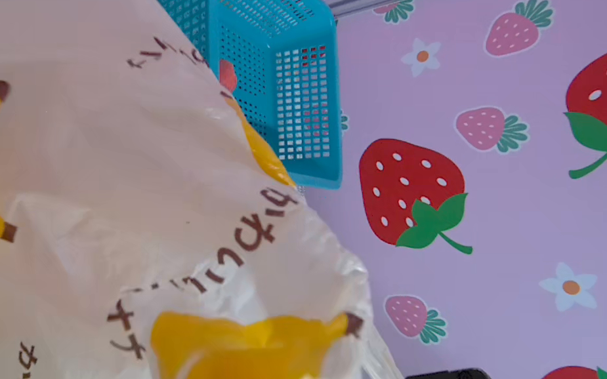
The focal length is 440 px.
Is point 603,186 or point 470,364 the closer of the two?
point 603,186

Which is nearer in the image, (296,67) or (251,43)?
(251,43)

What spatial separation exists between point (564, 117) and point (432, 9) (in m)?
0.26

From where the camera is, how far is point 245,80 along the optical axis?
0.65 m

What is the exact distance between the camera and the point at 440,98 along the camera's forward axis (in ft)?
2.73

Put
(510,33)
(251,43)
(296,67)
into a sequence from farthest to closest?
(510,33)
(296,67)
(251,43)

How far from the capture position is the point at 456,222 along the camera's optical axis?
82.1cm

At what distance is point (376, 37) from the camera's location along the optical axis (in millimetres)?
876

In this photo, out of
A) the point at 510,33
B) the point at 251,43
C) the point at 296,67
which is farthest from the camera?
the point at 510,33

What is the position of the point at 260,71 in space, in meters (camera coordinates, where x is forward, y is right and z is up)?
(0.697, -0.073, 0.175)

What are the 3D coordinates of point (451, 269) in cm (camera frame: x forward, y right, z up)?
(82.3, 22.7, -12.0)

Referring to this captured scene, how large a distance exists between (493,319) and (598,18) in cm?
44.3

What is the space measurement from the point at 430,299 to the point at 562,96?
1.160 ft

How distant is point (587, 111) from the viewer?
0.76 meters

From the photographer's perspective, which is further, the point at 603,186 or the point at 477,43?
the point at 477,43

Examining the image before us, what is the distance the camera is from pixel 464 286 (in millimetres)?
814

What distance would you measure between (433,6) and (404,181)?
29.1 centimetres

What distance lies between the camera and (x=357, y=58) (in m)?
0.89

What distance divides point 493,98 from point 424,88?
103 mm

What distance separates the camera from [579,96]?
766 mm

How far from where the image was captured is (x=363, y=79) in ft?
2.90

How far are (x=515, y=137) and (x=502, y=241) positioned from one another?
153mm

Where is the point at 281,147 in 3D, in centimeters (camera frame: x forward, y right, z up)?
(72.1, -4.2, 6.3)
